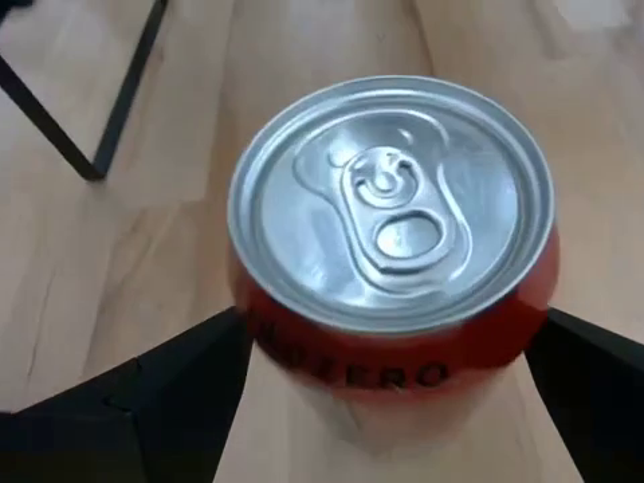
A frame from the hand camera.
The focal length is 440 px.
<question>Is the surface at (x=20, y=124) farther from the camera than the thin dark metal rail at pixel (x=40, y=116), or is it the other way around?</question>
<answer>The surface at (x=20, y=124) is the farther one.</answer>
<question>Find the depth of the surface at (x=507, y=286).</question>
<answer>That's 7.0 centimeters.</answer>
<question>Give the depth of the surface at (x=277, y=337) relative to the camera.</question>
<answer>I'd say 7.9 centimeters.</answer>
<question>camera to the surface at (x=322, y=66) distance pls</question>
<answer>Somewhere near 29.2 centimeters.</answer>
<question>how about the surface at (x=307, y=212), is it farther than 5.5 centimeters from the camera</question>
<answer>Yes</answer>
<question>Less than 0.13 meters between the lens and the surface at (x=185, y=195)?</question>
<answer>No</answer>
